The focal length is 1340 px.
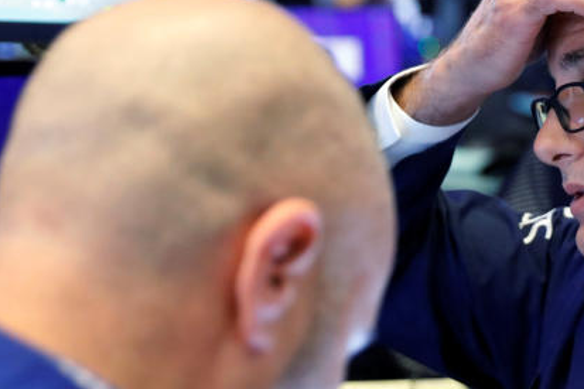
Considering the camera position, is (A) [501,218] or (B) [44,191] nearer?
(B) [44,191]

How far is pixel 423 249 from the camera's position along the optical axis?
1.73 m

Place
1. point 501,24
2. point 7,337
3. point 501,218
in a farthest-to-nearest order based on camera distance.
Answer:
point 501,218 → point 501,24 → point 7,337

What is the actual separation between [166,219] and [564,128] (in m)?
0.88

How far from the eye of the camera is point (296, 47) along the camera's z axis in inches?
29.1

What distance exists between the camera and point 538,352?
5.62ft

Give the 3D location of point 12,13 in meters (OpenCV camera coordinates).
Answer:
(-0.35, -0.23, 1.69)

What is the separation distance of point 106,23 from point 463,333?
3.53 feet

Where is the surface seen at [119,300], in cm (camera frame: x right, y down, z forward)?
(-9, 5, 69)

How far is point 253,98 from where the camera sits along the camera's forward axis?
0.70m

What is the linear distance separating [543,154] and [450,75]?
0.18 metres

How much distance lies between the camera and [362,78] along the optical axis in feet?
16.3

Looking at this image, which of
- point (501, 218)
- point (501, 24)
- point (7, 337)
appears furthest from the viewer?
point (501, 218)

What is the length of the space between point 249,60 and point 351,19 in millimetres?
4310

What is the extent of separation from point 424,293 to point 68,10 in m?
0.59

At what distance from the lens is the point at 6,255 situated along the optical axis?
2.36 ft

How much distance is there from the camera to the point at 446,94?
5.40 ft

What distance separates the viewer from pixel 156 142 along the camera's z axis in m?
0.69

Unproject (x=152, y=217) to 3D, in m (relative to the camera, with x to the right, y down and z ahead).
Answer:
(-0.07, 0.01, 0.69)

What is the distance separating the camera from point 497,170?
4.15 m

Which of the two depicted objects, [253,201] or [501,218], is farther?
[501,218]

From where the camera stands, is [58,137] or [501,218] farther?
[501,218]
